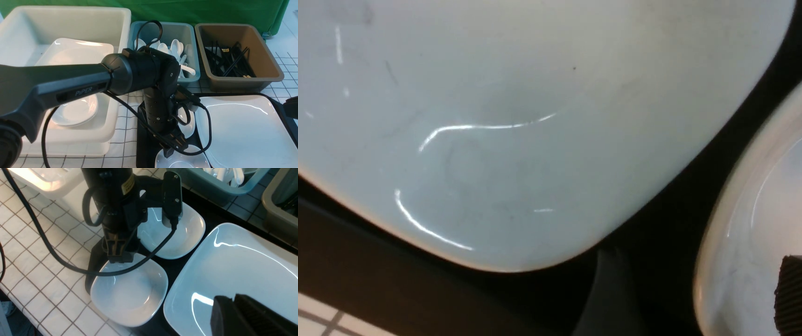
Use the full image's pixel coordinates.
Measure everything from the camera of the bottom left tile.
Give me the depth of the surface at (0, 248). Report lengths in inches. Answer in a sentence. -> Seen from the camera, the surface at (0, 248) lies at a depth of 17.9 inches.
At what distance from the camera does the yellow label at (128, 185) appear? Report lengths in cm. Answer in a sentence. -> From where the picture was taken, the yellow label at (128, 185) is about 25.7 centimetres away.
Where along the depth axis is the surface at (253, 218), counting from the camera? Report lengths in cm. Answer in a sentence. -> From where the picture was taken, the surface at (253, 218) is about 44.7 centimetres away.
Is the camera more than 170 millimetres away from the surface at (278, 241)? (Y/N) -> Y.
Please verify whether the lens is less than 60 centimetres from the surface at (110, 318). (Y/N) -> Y.
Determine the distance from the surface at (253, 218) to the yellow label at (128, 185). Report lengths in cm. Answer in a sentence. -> The distance from the surface at (253, 218) to the yellow label at (128, 185) is 30.7 centimetres.
